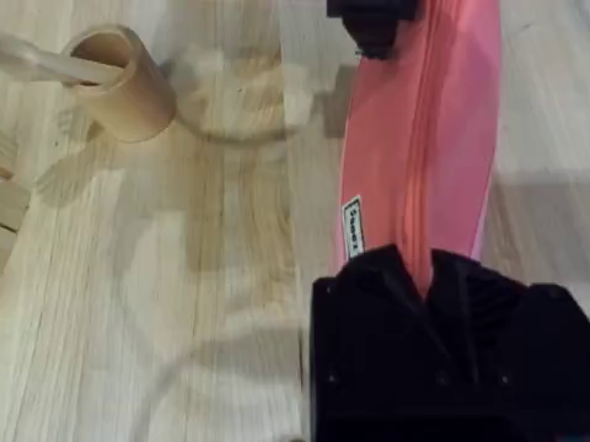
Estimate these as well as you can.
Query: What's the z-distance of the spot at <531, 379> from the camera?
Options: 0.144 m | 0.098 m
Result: 0.098 m
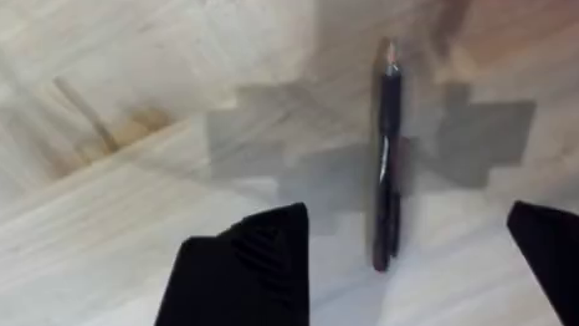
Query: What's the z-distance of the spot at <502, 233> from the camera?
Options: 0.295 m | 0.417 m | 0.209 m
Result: 0.295 m
